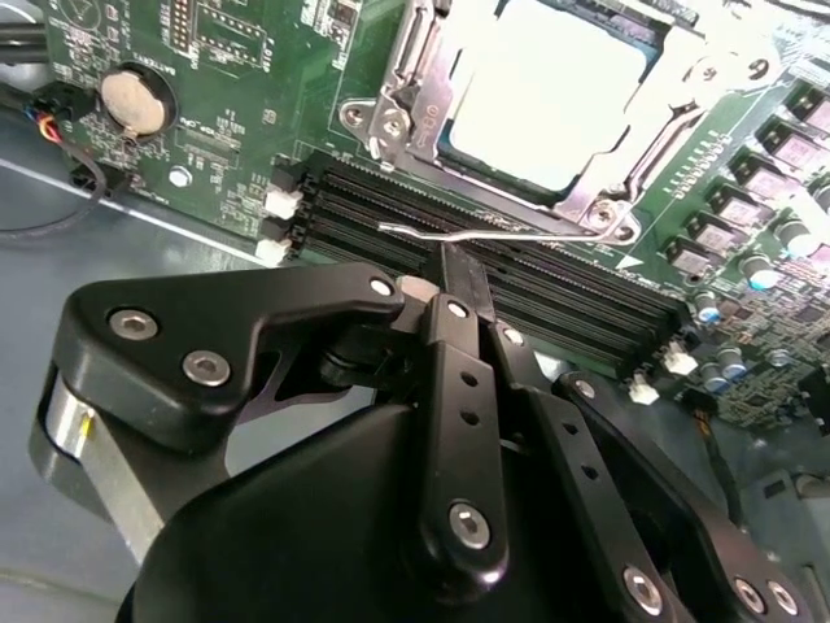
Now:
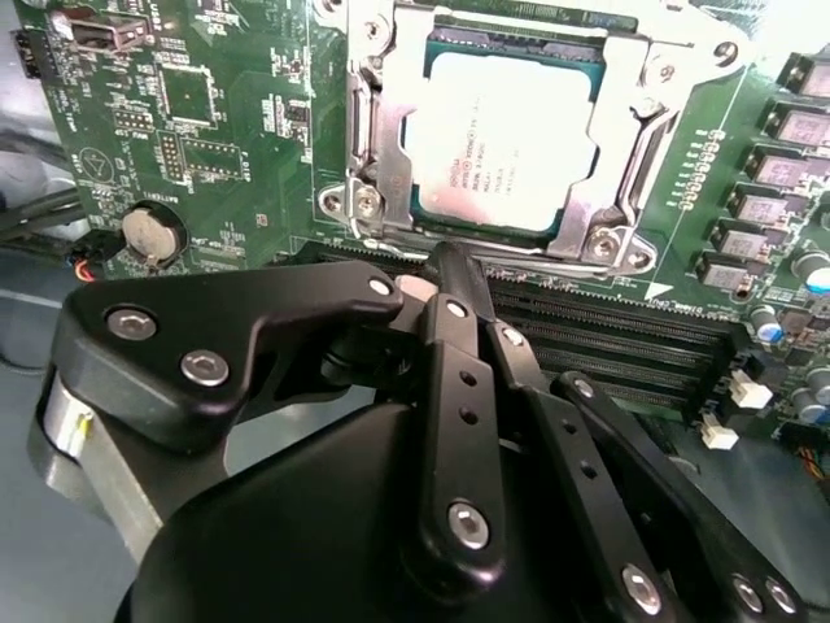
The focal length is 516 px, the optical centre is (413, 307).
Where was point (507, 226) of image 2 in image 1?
[524, 180]
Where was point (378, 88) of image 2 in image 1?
[443, 13]
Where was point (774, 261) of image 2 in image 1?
[728, 256]
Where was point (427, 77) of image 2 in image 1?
[497, 15]
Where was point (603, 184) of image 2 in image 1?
[622, 161]
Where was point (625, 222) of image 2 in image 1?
[627, 198]
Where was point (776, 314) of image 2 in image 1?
[714, 300]
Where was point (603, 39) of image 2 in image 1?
[668, 26]
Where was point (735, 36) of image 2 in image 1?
[770, 55]
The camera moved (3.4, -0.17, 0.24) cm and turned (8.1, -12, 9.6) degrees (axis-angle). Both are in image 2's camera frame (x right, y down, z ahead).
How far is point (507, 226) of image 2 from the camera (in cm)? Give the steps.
Same point in image 1: (524, 180)
Lens distortion: small
Corrected for the turn = (524, 180) rotated by (-8.1, 12, -9.6) degrees = (621, 223)
Parallax in x = 621 - 507 = 114 px
Pixels from centre = 621 - 413 = 208 px
Depth = (focal length * move right - pixels from centre * move ahead) / parallax = (516 * 3.4 - 208 * 0.24) / 114 = (1754.4 - 49.92) / 114 = 1704.48 / 114 = 15.0 cm
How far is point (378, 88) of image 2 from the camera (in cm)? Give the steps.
Same point in image 1: (443, 13)
Lens distortion: small
Corrected for the turn = (443, 13) rotated by (-8.1, 12, -9.6) degrees = (506, 88)
Parallax in x = 506 - 378 = 128 px
Pixels from centre = 506 - 413 = 93 px
Depth = (focal length * move right - pixels from centre * move ahead) / parallax = (516 * 3.4 - 93 * 0.24) / 128 = (1754.4 - 22.32) / 128 = 1732.08 / 128 = 13.5 cm
